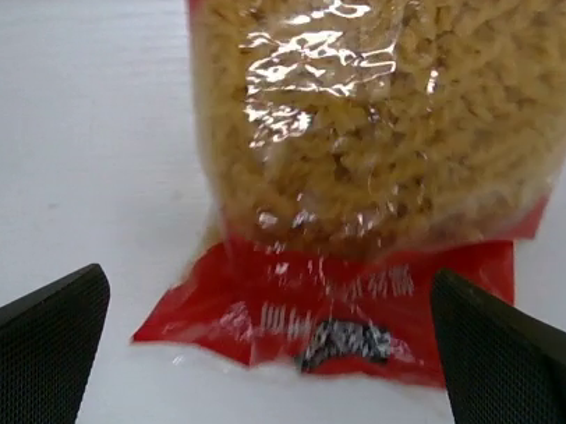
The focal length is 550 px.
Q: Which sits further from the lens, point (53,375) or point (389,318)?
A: That's point (389,318).
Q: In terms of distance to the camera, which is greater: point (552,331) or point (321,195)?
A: It would be point (321,195).
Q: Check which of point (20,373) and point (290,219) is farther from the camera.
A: Farther: point (290,219)
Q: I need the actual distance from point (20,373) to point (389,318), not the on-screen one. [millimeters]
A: Somewhere around 149 mm.
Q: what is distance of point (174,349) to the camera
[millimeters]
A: Approximately 297 mm.
